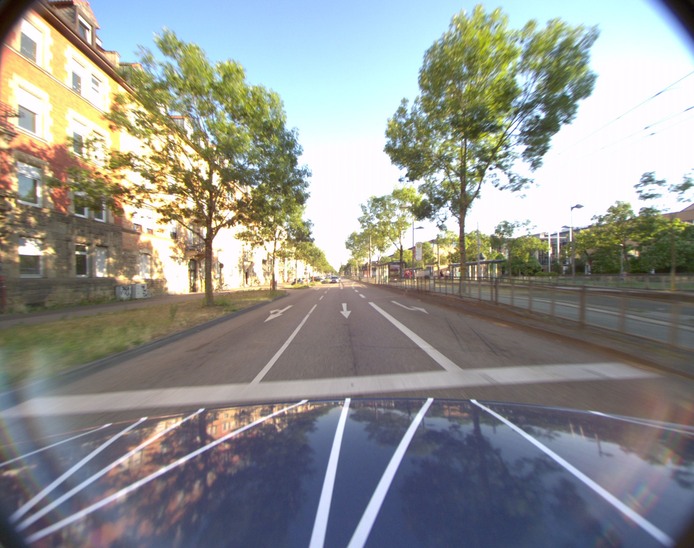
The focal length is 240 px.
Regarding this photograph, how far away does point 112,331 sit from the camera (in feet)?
24.1

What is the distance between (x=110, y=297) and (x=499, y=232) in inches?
1251

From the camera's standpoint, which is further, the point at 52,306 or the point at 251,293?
the point at 251,293

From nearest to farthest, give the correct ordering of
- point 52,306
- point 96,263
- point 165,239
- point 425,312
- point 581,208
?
point 425,312
point 52,306
point 96,263
point 581,208
point 165,239

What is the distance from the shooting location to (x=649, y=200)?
12191 mm

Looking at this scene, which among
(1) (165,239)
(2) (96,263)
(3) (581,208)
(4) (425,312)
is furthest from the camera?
(1) (165,239)

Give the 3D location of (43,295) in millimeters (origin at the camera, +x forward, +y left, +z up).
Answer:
(12069, 15084, -898)

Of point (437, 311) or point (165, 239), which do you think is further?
point (165, 239)

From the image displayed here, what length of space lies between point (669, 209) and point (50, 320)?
1128 inches

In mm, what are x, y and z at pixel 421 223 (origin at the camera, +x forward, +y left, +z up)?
(15134, -4553, 3297)

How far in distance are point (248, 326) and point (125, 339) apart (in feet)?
11.0

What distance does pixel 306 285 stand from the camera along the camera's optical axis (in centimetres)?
3392

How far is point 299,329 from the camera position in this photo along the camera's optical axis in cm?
791

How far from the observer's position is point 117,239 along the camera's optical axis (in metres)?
16.2

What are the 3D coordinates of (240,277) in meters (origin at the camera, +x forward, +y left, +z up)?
(36.61, 16.26, -0.04)

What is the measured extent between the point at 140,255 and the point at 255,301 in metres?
10.5

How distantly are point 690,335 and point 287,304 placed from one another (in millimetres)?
14680

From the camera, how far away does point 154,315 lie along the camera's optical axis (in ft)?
34.1

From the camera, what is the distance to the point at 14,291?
10.9 meters

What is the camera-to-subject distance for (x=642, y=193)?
41.0 feet

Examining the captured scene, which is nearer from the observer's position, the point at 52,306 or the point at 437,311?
the point at 437,311

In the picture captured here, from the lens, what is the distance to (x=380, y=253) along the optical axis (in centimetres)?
3604

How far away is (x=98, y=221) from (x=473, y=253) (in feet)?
181
